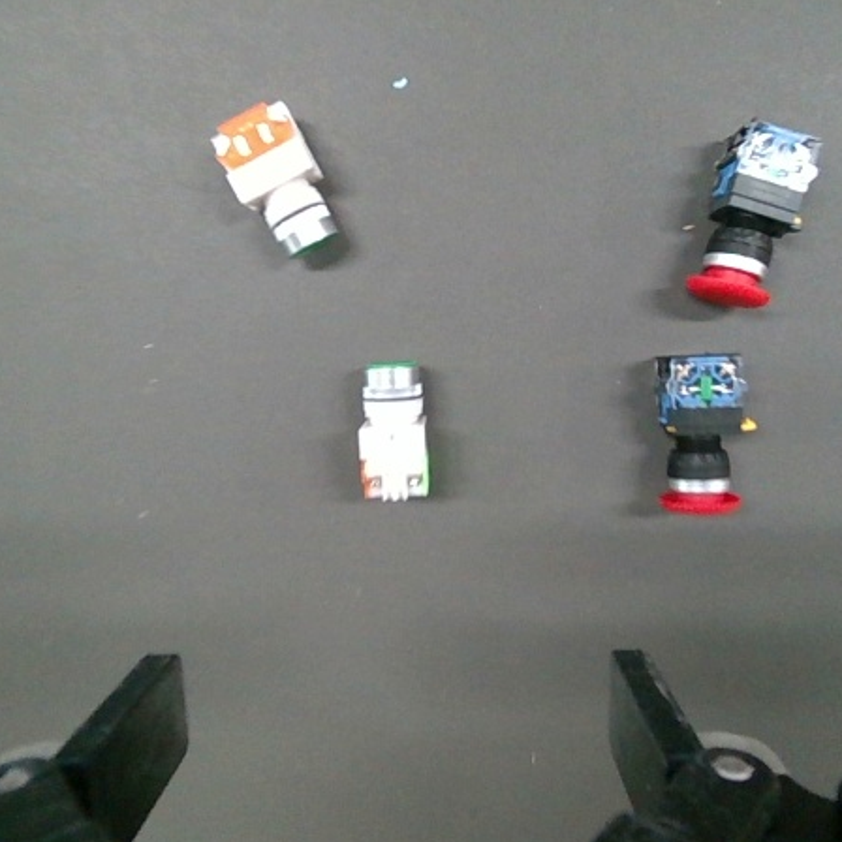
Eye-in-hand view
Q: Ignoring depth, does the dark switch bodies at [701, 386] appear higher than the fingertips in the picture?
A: Yes.
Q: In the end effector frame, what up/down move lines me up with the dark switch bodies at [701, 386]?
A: 2.6 inches up.
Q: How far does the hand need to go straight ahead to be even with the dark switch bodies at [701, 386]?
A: 7.0 inches.
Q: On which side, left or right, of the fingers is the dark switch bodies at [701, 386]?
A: Right.
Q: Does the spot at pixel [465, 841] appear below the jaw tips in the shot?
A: Yes.
